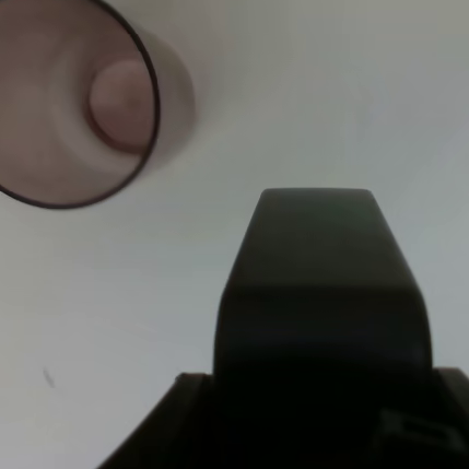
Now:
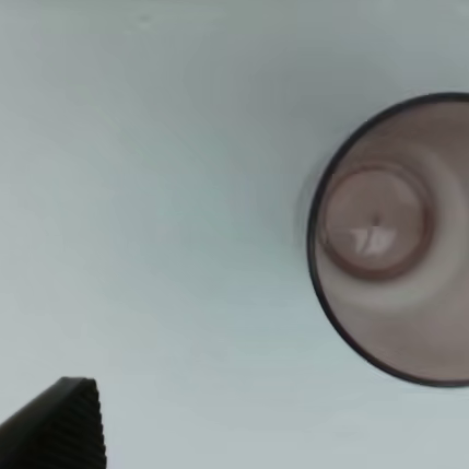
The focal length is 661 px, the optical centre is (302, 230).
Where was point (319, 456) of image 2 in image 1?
[191, 302]
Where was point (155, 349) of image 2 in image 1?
[38, 265]
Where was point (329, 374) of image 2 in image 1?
[172, 240]
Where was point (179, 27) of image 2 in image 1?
out of view
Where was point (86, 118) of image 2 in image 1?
out of view
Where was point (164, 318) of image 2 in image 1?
[35, 241]
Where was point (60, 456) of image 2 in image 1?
on the gripper
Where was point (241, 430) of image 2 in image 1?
[125, 303]
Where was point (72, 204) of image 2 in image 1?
out of view
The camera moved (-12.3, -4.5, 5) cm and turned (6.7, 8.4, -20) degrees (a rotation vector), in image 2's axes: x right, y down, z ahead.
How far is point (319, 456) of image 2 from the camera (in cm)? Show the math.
Same point in image 1: (191, 302)
Lens distortion: small
With the camera's turn undone = (191, 302) rotated by (-6.7, -8.4, 20) degrees = (54, 322)
Parallax in x = 54 − 319 = -265 px
Pixels from centre = 54 − 302 = -248 px
Depth = (focal length × move right − pixels from centre × move ahead) ÷ parallax = (661 × (-12.3) − (-248) × 5) ÷ (-265) = (-8130.3 − (-1240)) ÷ (-265) = -6890.3 ÷ (-265) = 26.0 cm
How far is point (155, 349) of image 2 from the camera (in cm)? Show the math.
Same point in image 1: (38, 265)
Lens distortion: small
With the camera's turn undone = (38, 265) rotated by (-6.7, -8.4, 20) degrees = (-92, 229)
Parallax in x = -92 − 155 = -247 px
Pixels from centre = -92 − 302 = -394 px
Depth = (focal length × move right − pixels from centre × move ahead) ÷ parallax = (661 × (-12.3) − (-394) × 5) ÷ (-247) = (-8130.3 − (-1970)) ÷ (-247) = -6160.3 ÷ (-247) = 24.9 cm
